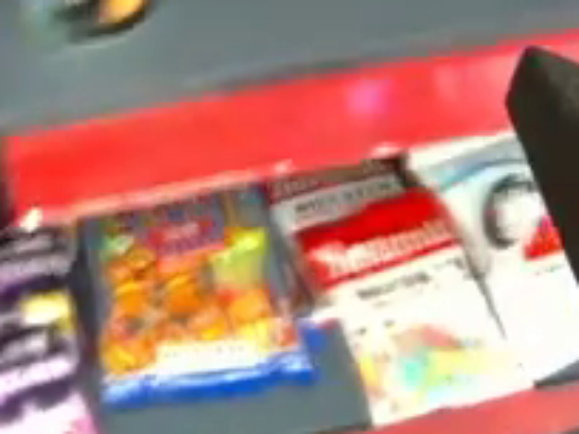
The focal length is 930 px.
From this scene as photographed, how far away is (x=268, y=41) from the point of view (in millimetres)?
400

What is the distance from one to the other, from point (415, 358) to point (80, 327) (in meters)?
0.260

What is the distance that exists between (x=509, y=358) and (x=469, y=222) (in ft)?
0.359

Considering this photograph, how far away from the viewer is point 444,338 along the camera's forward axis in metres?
0.771

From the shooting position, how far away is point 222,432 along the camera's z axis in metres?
0.720

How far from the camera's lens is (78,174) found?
0.374 metres

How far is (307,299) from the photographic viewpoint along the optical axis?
78.0cm

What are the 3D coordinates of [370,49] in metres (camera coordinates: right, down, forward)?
(0.033, -0.070, 0.400)

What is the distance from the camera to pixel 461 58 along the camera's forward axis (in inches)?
16.00

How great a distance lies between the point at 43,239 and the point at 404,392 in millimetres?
309

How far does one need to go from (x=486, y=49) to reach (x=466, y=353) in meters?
0.402

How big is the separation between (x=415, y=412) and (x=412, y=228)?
0.144 metres

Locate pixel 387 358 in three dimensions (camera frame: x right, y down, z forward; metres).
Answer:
(0.070, 0.107, 0.762)

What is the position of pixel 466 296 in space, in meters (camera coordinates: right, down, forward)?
(0.133, 0.060, 0.784)

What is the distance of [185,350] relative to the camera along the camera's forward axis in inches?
28.50

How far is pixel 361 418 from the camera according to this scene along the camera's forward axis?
0.748 metres

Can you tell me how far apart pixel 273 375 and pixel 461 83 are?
378 mm

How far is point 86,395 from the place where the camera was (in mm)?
716
